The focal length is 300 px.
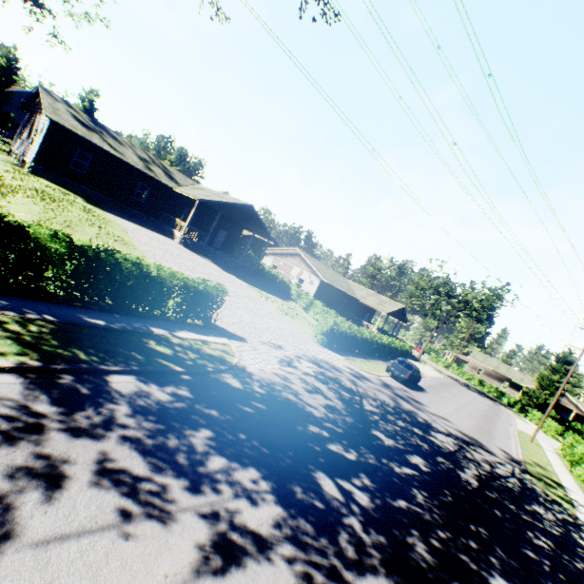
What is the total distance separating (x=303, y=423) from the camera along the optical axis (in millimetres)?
9047

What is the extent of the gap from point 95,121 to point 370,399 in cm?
3196

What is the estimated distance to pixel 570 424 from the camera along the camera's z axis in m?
45.4

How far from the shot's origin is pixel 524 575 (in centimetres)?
713

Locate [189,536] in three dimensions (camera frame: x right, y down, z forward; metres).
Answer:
(-1.41, 3.38, 4.22)

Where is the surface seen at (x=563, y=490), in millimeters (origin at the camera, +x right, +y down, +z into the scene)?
(14292, 10434, 16035)

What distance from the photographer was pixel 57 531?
3542 mm

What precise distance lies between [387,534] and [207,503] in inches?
153

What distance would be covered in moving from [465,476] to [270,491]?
933 centimetres

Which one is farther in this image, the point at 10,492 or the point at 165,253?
the point at 165,253

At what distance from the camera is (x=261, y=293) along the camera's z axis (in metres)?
27.4

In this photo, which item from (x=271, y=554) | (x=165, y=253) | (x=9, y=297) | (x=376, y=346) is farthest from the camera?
(x=376, y=346)

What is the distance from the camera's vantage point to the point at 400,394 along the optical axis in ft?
63.8

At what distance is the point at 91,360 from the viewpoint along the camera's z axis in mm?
6771

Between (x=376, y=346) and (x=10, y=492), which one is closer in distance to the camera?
(x=10, y=492)

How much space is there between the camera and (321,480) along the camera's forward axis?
6.85m

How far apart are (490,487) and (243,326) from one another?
12354mm

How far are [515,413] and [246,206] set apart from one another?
4760cm

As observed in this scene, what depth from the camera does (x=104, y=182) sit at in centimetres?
2554

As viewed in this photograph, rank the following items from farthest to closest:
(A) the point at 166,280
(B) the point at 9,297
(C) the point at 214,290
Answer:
1. (C) the point at 214,290
2. (A) the point at 166,280
3. (B) the point at 9,297

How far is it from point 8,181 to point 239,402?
757 inches

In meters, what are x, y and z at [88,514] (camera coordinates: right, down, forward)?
(-2.57, 2.81, 3.88)
